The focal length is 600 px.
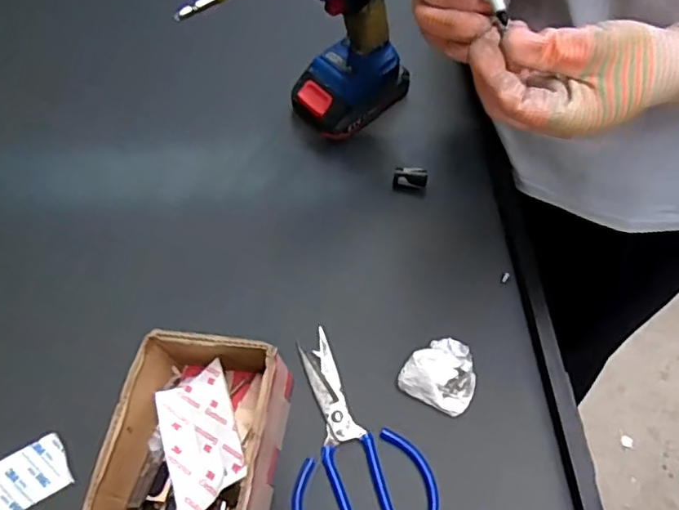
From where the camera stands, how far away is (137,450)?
370mm

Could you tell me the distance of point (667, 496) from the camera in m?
1.304

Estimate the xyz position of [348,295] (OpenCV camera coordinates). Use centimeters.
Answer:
(1.1, 4.3, 63.6)

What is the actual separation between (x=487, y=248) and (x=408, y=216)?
0.299 feet

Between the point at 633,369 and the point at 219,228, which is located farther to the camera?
the point at 633,369

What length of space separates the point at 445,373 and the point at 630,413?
1131 millimetres

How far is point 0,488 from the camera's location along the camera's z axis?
50.1 centimetres

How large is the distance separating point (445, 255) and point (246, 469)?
34.8cm

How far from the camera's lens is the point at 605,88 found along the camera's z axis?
37.0 cm

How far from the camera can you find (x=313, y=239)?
0.650m

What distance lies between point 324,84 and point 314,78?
13mm

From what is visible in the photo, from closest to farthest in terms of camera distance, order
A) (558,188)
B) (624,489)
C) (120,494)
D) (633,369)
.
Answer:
(120,494) → (558,188) → (624,489) → (633,369)

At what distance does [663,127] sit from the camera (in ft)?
1.708

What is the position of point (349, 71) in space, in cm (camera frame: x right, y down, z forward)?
(1.3, -19.3, 64.5)

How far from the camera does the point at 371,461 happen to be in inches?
19.62

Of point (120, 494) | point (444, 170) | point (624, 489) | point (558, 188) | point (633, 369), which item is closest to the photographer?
point (120, 494)

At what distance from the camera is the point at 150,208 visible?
2.174 ft

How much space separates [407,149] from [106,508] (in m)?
0.470

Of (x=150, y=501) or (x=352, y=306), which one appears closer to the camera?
(x=150, y=501)

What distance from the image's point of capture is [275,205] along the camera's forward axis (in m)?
0.658

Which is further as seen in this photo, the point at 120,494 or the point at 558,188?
the point at 558,188

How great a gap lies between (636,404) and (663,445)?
0.356ft

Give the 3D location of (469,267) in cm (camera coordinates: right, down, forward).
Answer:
(13.3, 1.3, 59.8)
